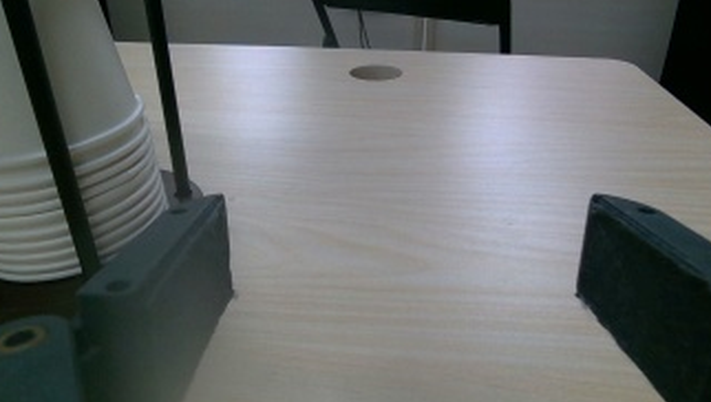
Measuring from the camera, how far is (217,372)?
0.163m

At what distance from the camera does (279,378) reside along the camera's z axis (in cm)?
16.1

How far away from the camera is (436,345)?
0.563ft

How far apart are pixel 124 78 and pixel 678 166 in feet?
0.994

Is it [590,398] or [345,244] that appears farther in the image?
[345,244]

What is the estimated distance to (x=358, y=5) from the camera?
102.0 cm

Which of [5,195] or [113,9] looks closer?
[5,195]

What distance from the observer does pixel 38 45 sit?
0.143 metres

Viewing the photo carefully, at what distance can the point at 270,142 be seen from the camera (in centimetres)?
32.0

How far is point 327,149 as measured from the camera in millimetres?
310

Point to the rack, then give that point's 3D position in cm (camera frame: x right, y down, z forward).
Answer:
[40, 76], at (-9.6, -3.8, 14.6)

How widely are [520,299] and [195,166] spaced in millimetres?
199

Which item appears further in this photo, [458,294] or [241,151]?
[241,151]

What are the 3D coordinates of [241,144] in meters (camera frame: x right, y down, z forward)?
(-0.074, -0.037, 0.316)

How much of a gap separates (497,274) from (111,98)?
169mm

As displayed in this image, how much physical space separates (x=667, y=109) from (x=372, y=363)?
0.334 meters

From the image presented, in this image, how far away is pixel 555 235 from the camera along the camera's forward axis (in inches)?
8.92

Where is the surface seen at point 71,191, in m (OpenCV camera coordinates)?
(-0.097, -0.003, 0.164)
